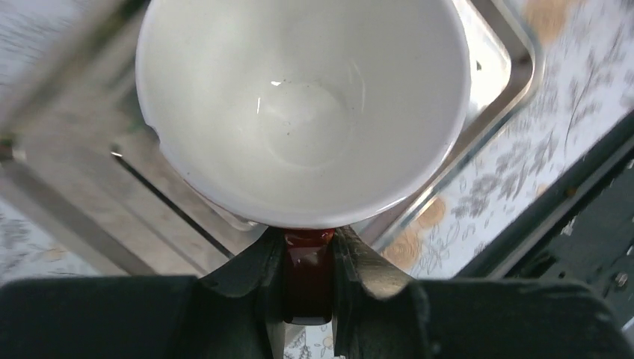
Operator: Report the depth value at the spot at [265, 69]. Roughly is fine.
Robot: 13 cm
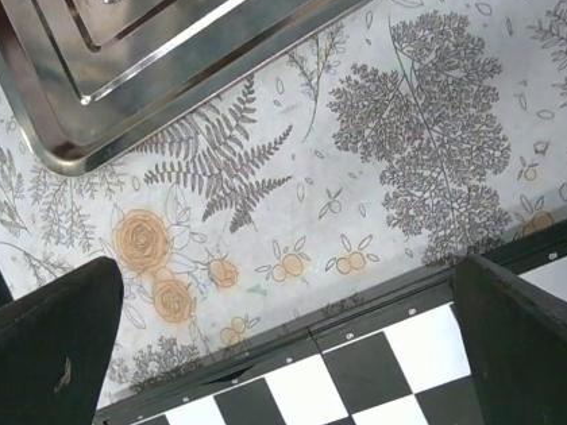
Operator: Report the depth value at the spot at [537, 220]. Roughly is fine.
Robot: 28 cm
